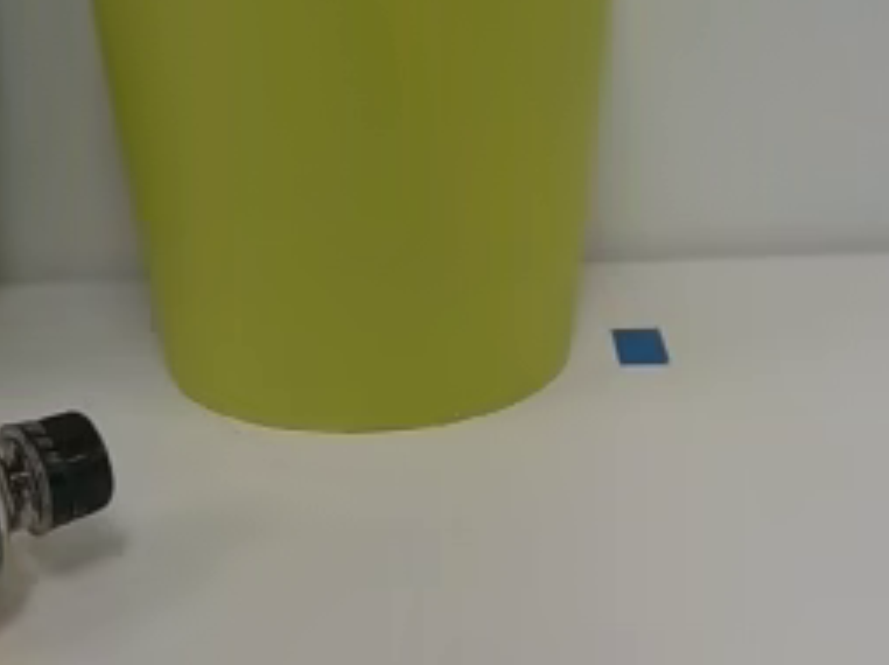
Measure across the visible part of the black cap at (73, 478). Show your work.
True size: about 2.9 cm
Edges: (41, 420), (92, 512)
Apparent size = sqrt((92 - 41)^2 + (512 - 420)^2) = 105 px
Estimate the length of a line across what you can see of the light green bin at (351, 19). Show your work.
True size: about 16.4 cm
Edges: (106, 64), (599, 44)
Apparent size = sqrt((599 - 106)^2 + (64 - 44)^2) = 493 px
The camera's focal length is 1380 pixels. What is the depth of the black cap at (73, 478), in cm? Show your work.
Depth = focal length * true size / apparent size = 1380 * 2.9 / 105 = 38.1 cm
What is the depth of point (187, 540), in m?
0.416
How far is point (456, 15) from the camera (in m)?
0.413
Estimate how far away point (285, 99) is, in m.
0.424
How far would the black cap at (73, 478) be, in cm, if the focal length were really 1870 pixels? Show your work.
Depth = focal length * true size / apparent size = 1870 * 2.9 / 105 = 51.6 cm
